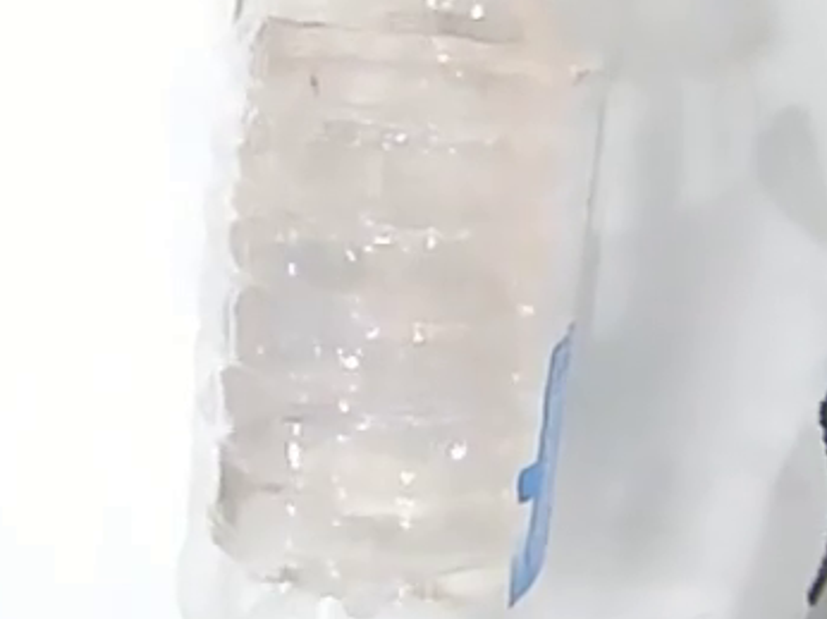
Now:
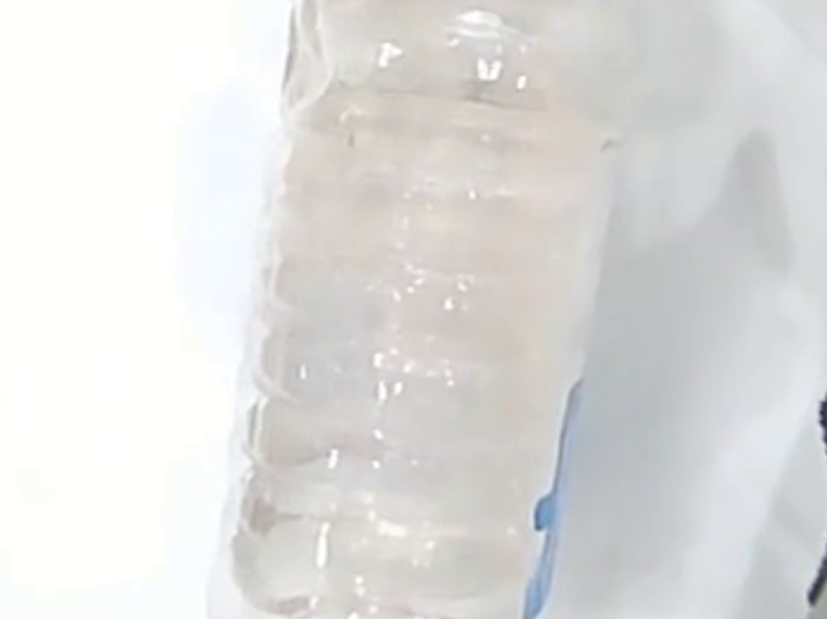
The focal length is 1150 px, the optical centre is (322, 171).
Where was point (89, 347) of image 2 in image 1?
[54, 306]
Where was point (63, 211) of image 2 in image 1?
[19, 163]
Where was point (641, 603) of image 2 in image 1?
[646, 571]
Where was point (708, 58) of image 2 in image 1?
out of view
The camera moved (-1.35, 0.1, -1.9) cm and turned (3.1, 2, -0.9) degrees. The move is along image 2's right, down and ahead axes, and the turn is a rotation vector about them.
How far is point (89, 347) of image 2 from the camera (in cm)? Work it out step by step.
In image 1: (54, 306)
Lens distortion: small
With the camera's turn undone = (54, 306) rotated by (-3.1, -2, 0.9) degrees = (6, 366)
Disparity in x = 6 − 89 = -83 px
Pixels from centre = 6 − 322 = -316 px
Depth = (focal length × move right − pixels from centre × move ahead) ÷ disparity = (1150 × (-1.35) − (-316) × (-1.9)) ÷ (-83) = (-1552.5 − 600.4) ÷ (-83) = -2152.9 ÷ (-83) = 25.9 cm
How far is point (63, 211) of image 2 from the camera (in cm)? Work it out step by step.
In image 1: (19, 163)
Lens distortion: small
With the camera's turn undone = (19, 163) rotated by (-3.1, -2, 0.9) degrees = (-25, 220)
Disparity in x = -25 − 63 = -88 px
Pixels from centre = -25 − 322 = -347 px
Depth = (focal length × move right − pixels from centre × move ahead) ÷ disparity = (1150 × (-1.35) − (-347) × (-1.9)) ÷ (-88) = (-1552.5 − 659.3) ÷ (-88) = -2211.8 ÷ (-88) = 25.1 cm
